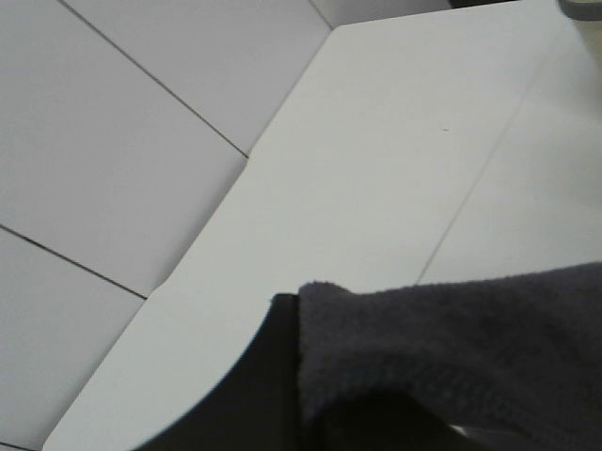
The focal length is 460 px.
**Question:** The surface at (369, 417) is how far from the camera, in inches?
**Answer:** 2.6 in.

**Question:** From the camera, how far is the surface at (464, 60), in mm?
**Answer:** 797 mm.

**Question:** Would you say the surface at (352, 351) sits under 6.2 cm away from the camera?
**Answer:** No.

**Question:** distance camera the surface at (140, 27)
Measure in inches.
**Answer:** 37.2 in.

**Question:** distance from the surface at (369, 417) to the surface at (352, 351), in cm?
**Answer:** 2.1 cm.

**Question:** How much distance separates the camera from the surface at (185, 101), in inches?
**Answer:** 40.3 in.

